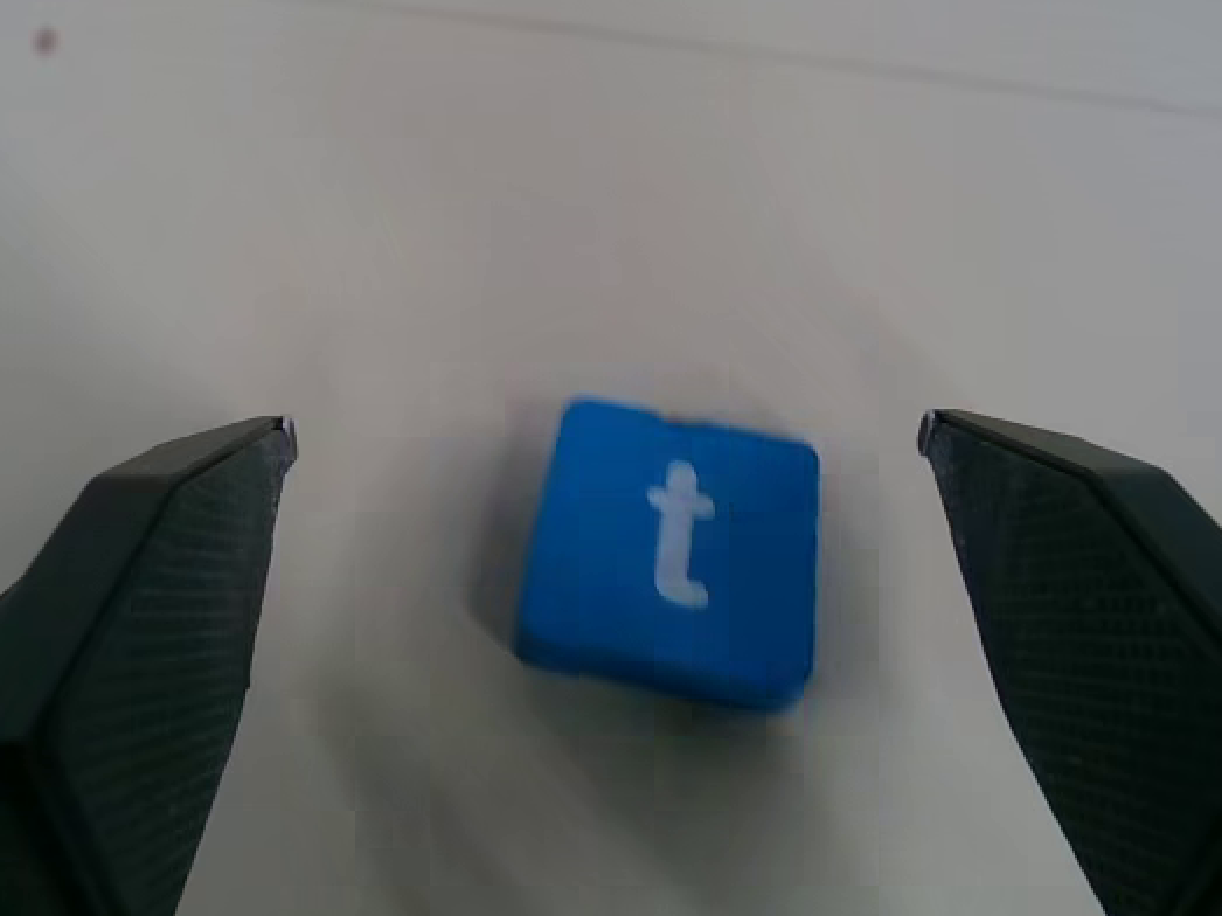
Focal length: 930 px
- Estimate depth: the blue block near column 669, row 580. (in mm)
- 102 mm.
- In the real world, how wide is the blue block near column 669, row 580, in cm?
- Maybe 3.2 cm.
